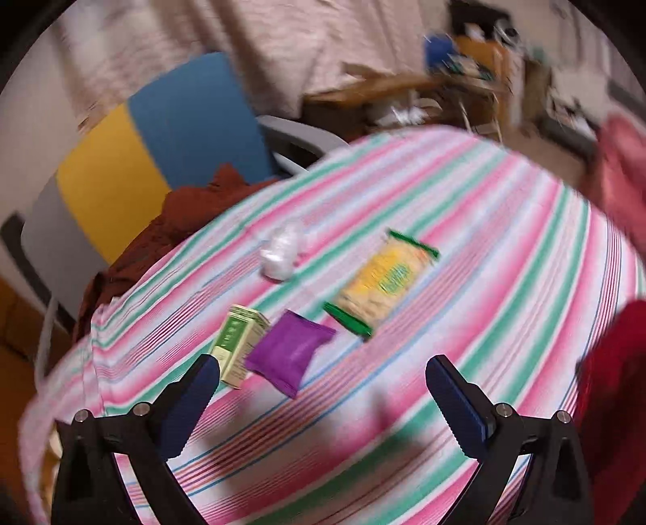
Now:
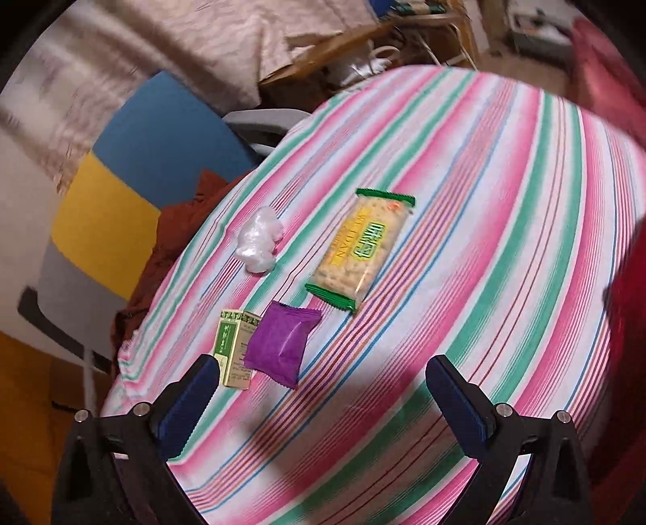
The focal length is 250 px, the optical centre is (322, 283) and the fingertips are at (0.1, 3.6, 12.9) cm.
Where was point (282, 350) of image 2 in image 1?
[293, 359]
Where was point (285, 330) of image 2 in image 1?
[298, 340]
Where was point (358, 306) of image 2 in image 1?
[372, 334]
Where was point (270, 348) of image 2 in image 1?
[280, 354]
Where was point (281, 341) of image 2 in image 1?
[293, 350]
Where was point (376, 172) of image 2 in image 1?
[406, 219]
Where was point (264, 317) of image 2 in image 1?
[278, 323]
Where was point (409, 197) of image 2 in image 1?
[434, 250]
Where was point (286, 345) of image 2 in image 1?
[298, 354]
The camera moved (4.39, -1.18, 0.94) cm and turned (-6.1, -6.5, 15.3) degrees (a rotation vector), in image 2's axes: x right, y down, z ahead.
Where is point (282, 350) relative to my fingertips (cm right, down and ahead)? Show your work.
Same point in image 1: (293, 359)
Lens distortion: small
With the camera's turn undone = (293, 359) rotated by (6.1, 6.5, -15.3) degrees = (339, 332)
Disparity in x = 339 - 282 = 57 px
Pixels from centre = 339 - 322 = 17 px
Depth = (focal length * move right - pixels from centre * move ahead) / disparity = (250 * 4.39 - 17 * 0.94) / 57 = (1097.5 - 15.98) / 57 = 1081.52 / 57 = 19.0 cm
Right of the camera: about -3.1 cm
Down from the camera: about 5.3 cm
From the fingertips = (right, down, depth) - fingertips = (-3.1, 5.3, 19.0) - (0.1, 3.6, 12.9) = (-3.2, 1.7, 6.1) cm
If I closed now, would that point be between the fingertips? no
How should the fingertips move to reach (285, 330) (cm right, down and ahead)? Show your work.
Same point in image 1: (298, 340)
Lens distortion: small
With the camera's turn undone = (298, 340) rotated by (6.1, 6.5, -15.3) degrees = (338, 313)
Disparity in x = 338 - 285 = 53 px
Pixels from centre = 338 - 322 = 16 px
Depth = (focal length * move right - pixels from centre * move ahead) / disparity = (250 * 4.39 - 16 * 0.94) / 53 = (1097.5 - 15.04) / 53 = 1082.46 / 53 = 20.4 cm
Right of the camera = (x - centre x) * depth / focal length = (285 - 322) * 20.4 / 250 = -3.0 cm
Down from the camera = (y - centre y) * depth / focal length = (330 - 283) * 20.4 / 250 = 3.8 cm
From the fingertips = (right, down, depth) - fingertips = (-3.0, 3.8, 20.4) - (0.1, 3.6, 12.9) = (-3.1, 0.2, 7.5) cm
If I closed now, would that point be between the fingertips? no
